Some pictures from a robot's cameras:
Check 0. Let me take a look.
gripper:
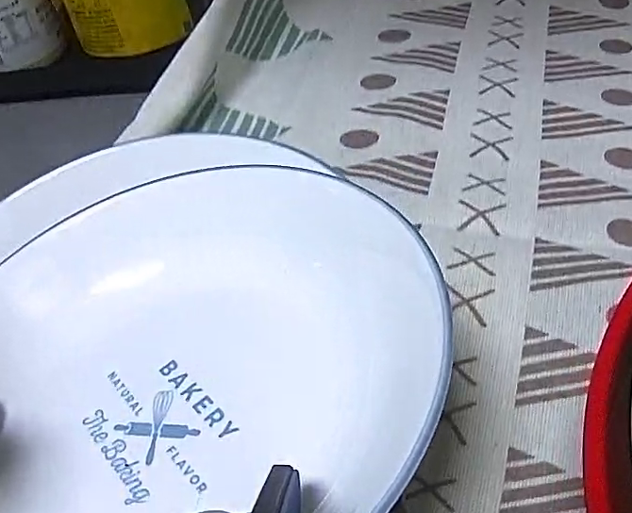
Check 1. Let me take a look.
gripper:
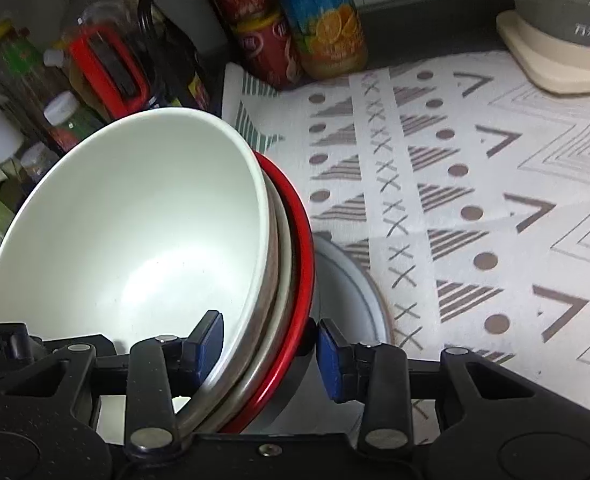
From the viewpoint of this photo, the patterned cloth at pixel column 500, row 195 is 28.4 cm away.
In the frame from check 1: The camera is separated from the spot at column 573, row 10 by 25.3 cm.
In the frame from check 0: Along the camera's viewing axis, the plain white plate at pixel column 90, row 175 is 23.0 cm out.
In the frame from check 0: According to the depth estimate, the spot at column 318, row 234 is 19.9 cm from the camera.
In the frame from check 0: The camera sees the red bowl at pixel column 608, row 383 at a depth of 13.7 cm.
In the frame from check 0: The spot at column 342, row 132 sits 32.8 cm from the camera.
